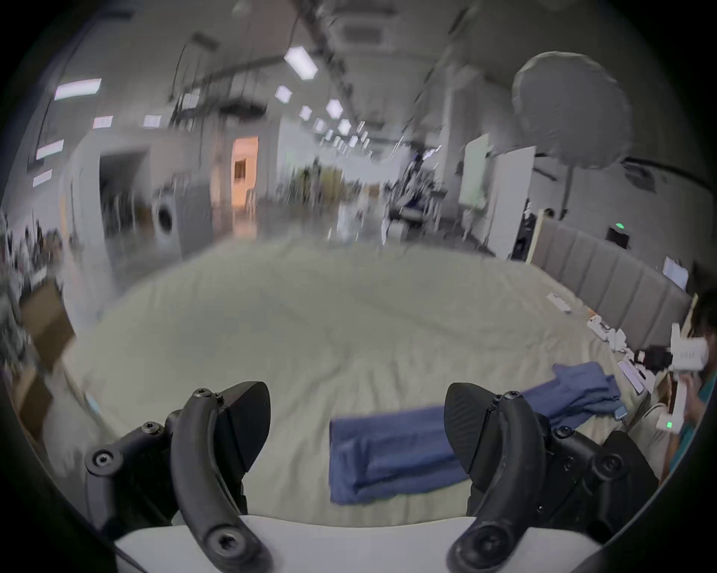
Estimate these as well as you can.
The depth at the spot at column 345, row 409 is 29.2 cm.
For the green bed sheet at column 330, row 330 versus the blue short-sleeved shirt at column 396, row 454, closer to the camera is the blue short-sleeved shirt.
The camera is separated from the spot at column 229, row 220 by 406.5 cm.
The vector from the spot at column 503, row 130 to the green bed sheet at column 330, row 330 has a length of 772.6 cm.
The distance between the lens and the spot at column 503, row 130 is 432.6 cm.
